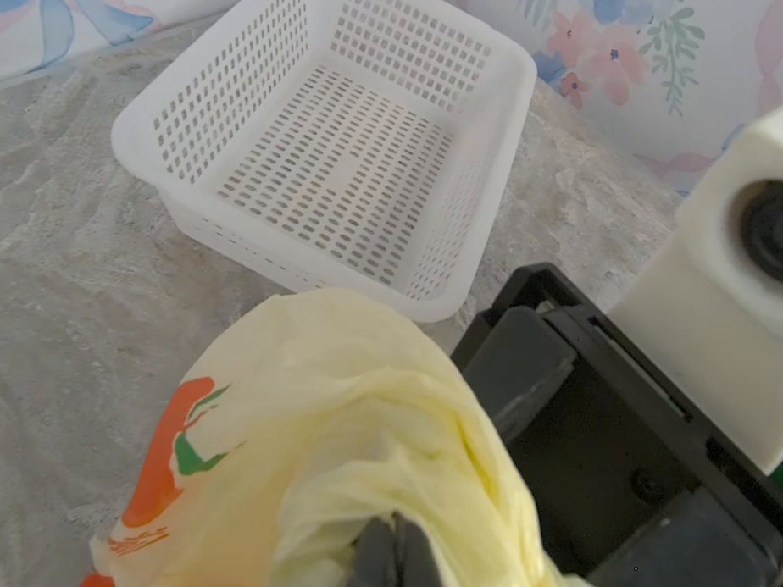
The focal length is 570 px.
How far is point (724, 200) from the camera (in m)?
0.108
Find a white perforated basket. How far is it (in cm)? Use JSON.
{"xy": [324, 134], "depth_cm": 57.4}
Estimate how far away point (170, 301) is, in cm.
43.6
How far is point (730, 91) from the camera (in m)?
0.662
